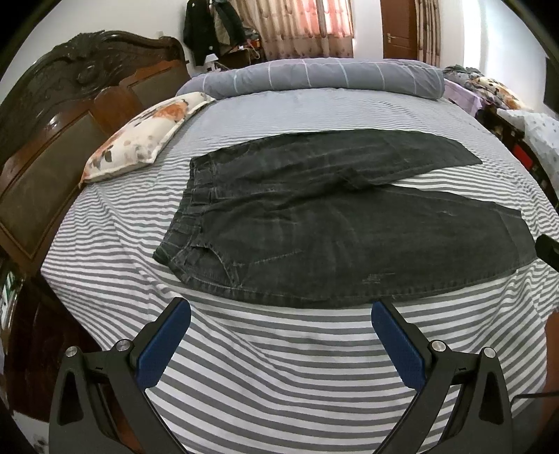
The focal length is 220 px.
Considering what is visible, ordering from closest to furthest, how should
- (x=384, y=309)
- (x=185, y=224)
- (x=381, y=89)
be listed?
(x=384, y=309) → (x=185, y=224) → (x=381, y=89)

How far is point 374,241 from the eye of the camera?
315 millimetres

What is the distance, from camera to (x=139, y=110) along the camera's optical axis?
0.921m

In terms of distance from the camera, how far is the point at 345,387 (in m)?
0.204

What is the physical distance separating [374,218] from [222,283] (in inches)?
10.52

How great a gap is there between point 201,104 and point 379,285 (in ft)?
3.382

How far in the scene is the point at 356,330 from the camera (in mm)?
250

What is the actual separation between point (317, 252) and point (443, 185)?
0.348 meters

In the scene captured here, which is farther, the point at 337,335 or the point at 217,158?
the point at 217,158

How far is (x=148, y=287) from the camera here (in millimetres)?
306

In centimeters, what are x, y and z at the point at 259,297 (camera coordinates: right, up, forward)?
(-2.9, -8.4, 29.3)

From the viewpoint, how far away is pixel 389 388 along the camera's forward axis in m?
0.190

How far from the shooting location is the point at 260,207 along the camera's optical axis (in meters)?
0.381

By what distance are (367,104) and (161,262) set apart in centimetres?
88.9

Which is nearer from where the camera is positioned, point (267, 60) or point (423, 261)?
point (423, 261)

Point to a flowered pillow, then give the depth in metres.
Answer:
(146, 139), 0.547 metres

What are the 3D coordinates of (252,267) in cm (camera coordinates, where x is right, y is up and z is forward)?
(-4.0, -4.5, 31.5)

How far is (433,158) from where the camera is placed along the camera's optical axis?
1.421 feet

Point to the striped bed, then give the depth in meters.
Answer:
(280, 367), 0.235 meters
